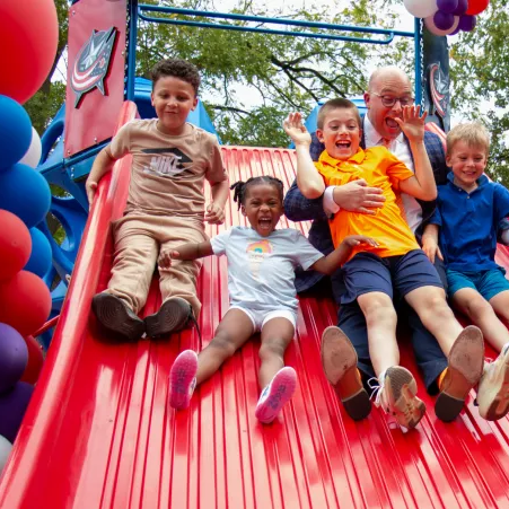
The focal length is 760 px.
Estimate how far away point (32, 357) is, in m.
3.029
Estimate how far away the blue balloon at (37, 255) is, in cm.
303.3
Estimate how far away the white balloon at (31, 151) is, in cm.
300.7
